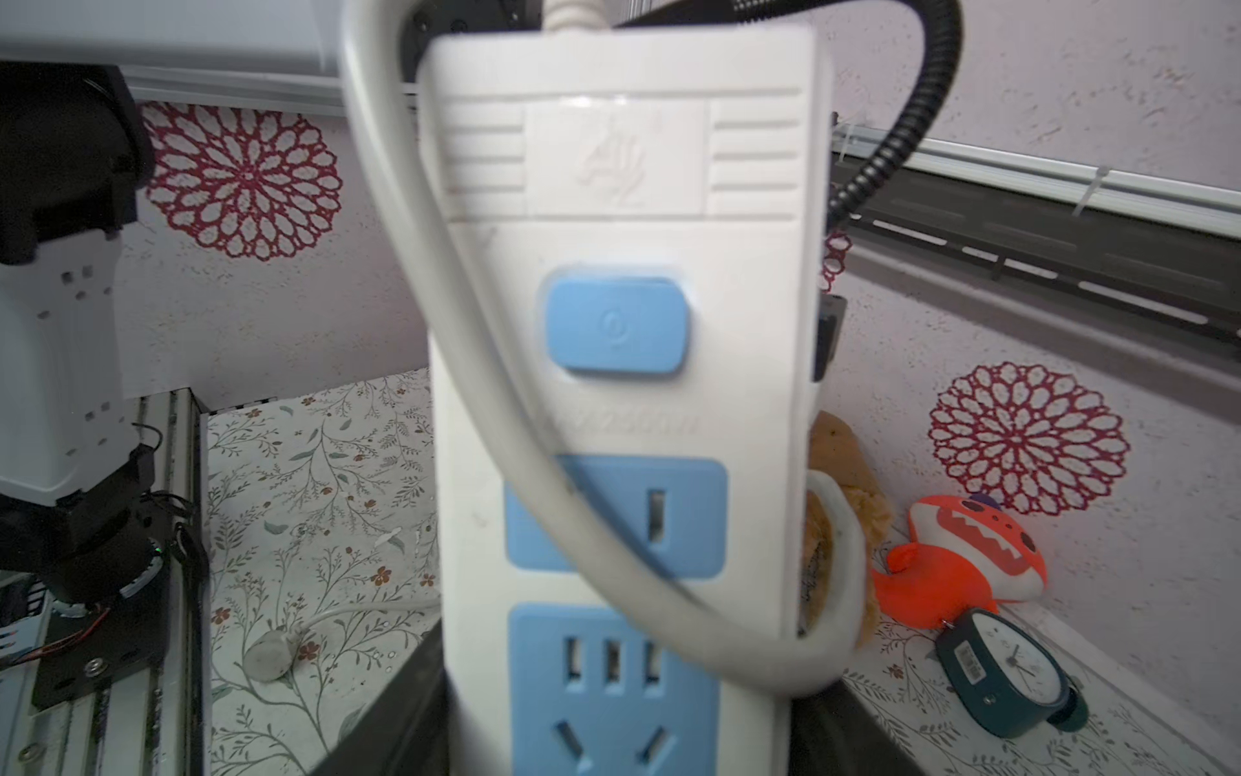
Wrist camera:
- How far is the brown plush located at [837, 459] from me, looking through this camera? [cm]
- 53.3 centimetres
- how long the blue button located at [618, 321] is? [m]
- 0.019 metres
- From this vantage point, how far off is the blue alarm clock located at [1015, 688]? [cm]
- 38.5 centimetres
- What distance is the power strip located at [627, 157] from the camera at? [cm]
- 5.8 centimetres
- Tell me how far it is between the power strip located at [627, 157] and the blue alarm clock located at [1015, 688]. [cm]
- 55.8 centimetres
